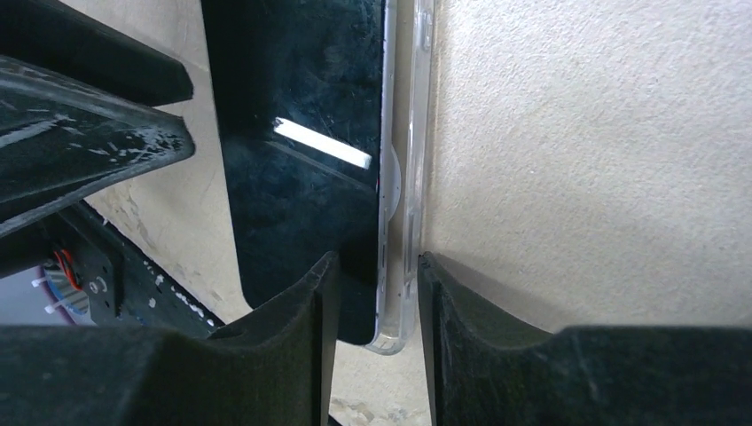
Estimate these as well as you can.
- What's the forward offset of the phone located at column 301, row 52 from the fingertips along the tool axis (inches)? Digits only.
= 1.8
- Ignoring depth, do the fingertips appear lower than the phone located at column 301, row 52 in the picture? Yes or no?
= yes
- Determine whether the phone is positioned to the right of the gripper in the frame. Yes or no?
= no
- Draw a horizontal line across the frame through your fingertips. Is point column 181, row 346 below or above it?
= below
